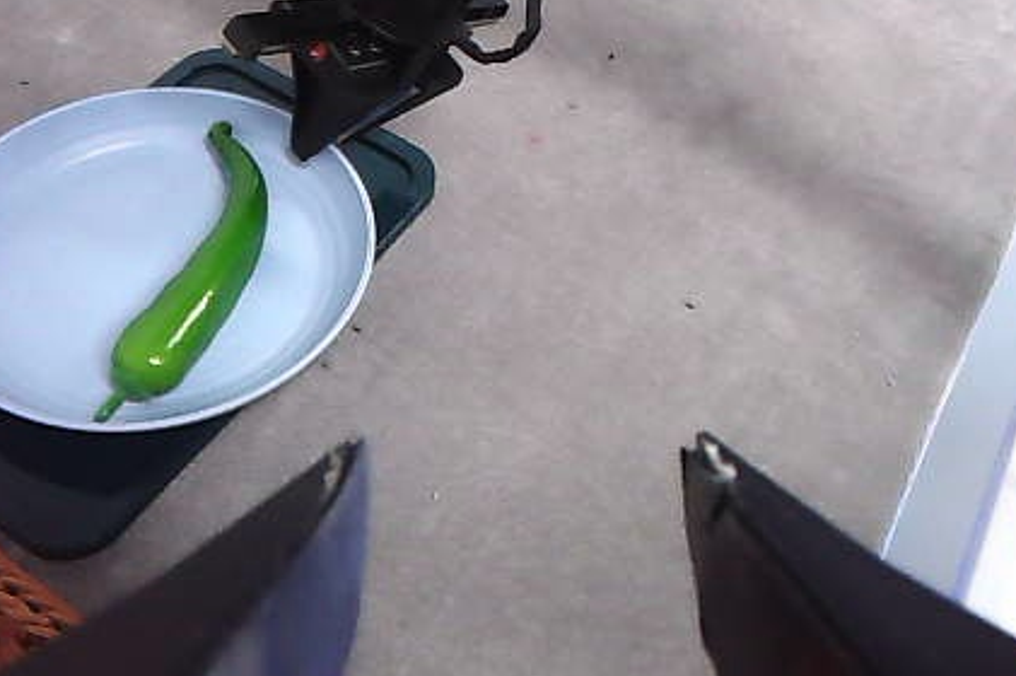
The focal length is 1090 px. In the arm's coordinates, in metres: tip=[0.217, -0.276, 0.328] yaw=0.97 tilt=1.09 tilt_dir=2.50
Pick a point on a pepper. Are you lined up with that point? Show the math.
Pepper: at (191, 290)
Going straight down, the gripper lands: below the image
Error right in the image ≈ -0.130 m
Error up in the image ≈ 0.248 m
Image right, in the arm's axes = (cos(yaw), sin(yaw)) = (cos(0.97), sin(0.97)) = (0.565, 0.825)
Image up, in the arm's axes = (-sin(yaw), cos(yaw)) = (-0.825, 0.565)
Move = error right × image right + error up × image up = -0.130 × (0.565, 0.825) + 0.248 × (-0.825, 0.565) = (-0.278, 0.033) m
Goal = tip + move = (0.217, -0.276) + (-0.278, 0.033) = (-0.061, -0.243) m
Length of the move = √((-0.278)² + 0.033²) = 0.280 m
Lined up (within 0.02 m)? 0.280 ≥ 0.02, so no
